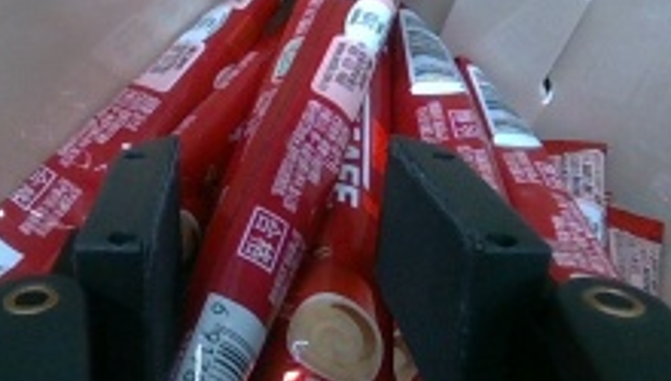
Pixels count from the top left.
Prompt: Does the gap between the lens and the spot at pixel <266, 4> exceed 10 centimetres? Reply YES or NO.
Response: YES

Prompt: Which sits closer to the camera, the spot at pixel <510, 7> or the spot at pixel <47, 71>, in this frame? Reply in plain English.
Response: I'd say the spot at pixel <47, 71>.

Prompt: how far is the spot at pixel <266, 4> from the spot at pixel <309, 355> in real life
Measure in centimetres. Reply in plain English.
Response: Around 9.4 centimetres.

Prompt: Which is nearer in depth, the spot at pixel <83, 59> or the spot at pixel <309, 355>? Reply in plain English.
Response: The spot at pixel <309, 355>, by the look of it.

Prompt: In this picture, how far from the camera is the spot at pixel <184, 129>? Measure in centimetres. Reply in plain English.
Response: Roughly 11.2 centimetres.

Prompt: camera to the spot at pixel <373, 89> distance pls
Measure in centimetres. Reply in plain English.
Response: The spot at pixel <373, 89> sits about 12.0 centimetres away.

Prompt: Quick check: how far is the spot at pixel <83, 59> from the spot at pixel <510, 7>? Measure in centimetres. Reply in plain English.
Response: Looks like 9.5 centimetres.

